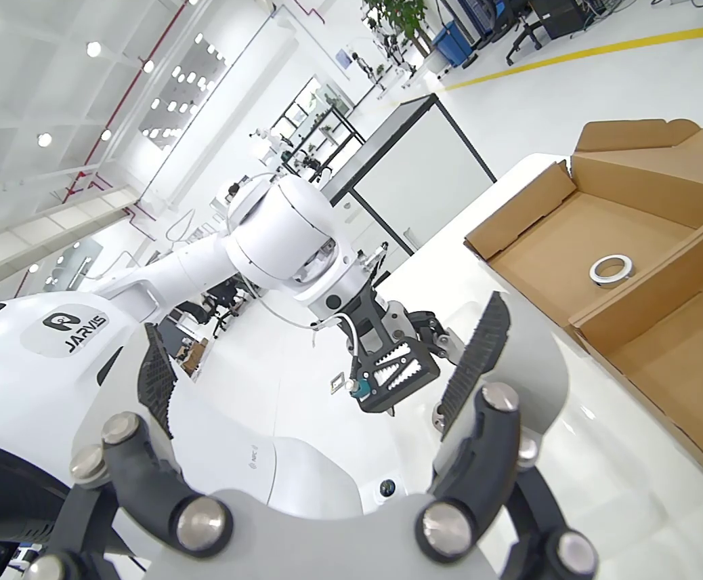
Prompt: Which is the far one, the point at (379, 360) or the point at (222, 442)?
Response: the point at (222, 442)

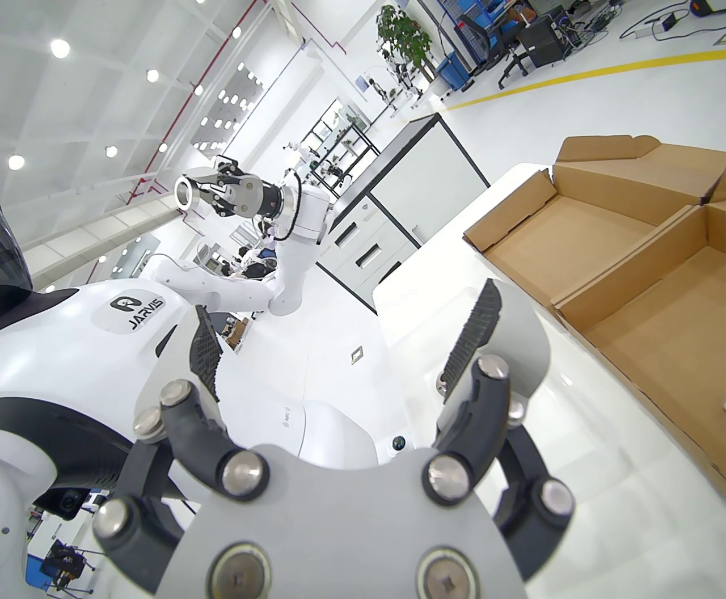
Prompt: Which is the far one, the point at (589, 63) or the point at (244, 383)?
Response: the point at (589, 63)

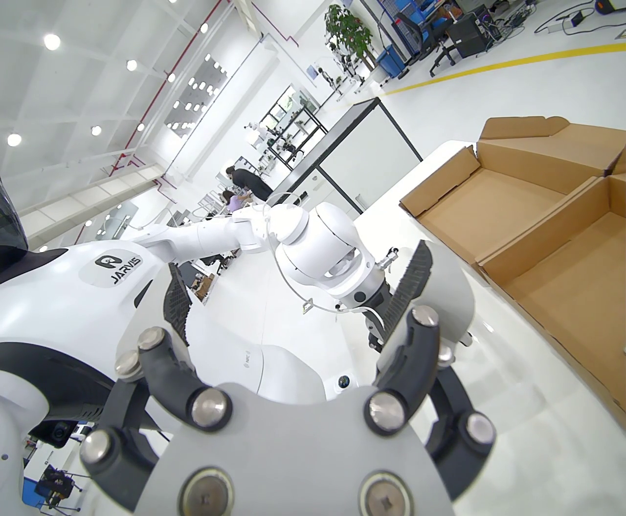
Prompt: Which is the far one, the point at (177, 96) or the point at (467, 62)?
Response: the point at (177, 96)

